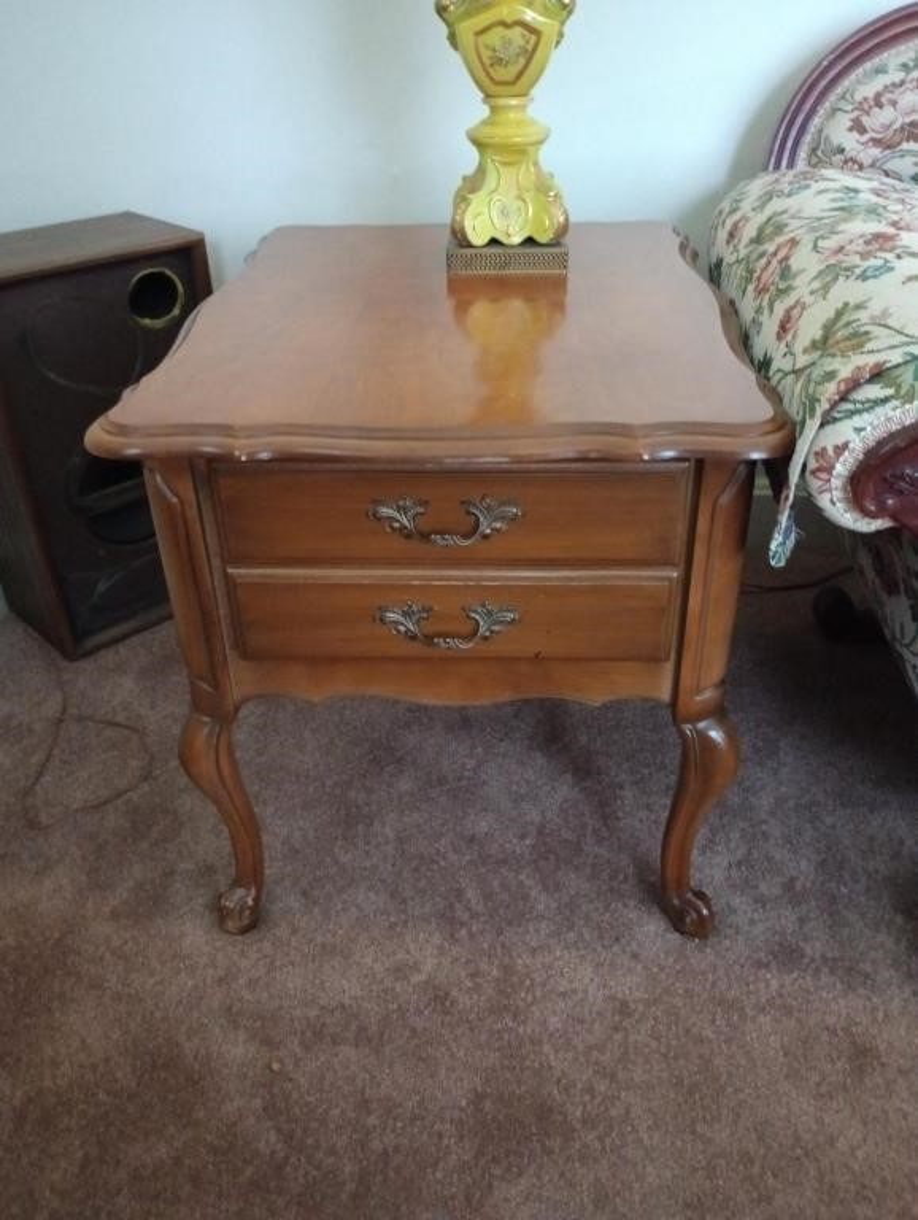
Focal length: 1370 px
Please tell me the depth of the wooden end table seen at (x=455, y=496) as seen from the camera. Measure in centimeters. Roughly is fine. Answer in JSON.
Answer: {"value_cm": 115}
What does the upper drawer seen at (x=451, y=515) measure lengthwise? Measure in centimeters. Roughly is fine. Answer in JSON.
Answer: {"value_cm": 39}
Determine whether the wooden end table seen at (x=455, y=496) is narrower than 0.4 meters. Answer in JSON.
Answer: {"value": false}
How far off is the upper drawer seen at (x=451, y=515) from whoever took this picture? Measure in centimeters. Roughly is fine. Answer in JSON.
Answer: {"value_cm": 116}
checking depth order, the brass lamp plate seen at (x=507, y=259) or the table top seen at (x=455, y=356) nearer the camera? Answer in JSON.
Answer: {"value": "table top"}
